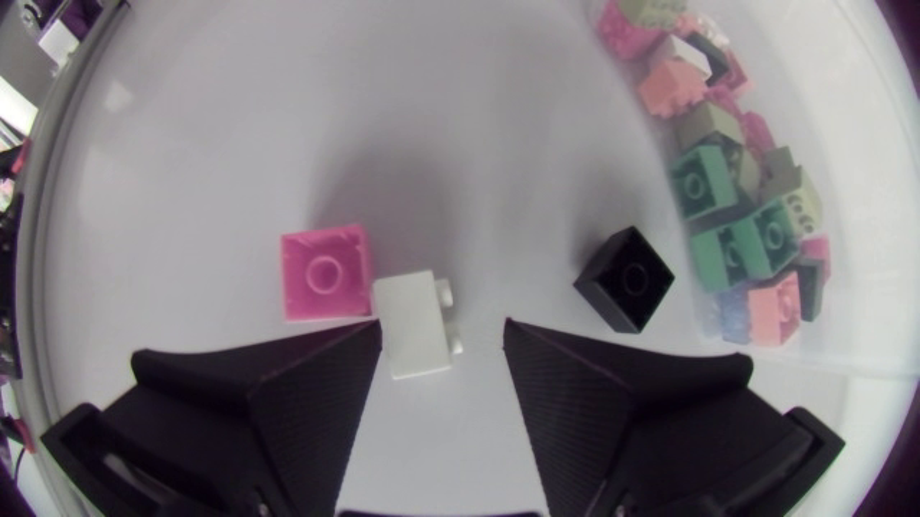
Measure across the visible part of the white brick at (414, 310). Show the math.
Physical size ≈ 3.2 cm
Edge pixels: (407, 273), (427, 373)
Size in the image = √((427 - 407)² + (373 - 273)²) = 102 px
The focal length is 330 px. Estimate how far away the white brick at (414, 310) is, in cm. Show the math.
Distance from the camera = focal length × physical size / size in the image = 330 × 3.2 / 102 = 10.4 cm
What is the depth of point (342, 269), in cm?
11.0
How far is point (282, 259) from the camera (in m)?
0.107
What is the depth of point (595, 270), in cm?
11.8
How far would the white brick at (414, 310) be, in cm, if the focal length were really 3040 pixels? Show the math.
Distance from the camera = focal length × physical size / size in the image = 3040 × 3.2 / 102 = 95.4 cm
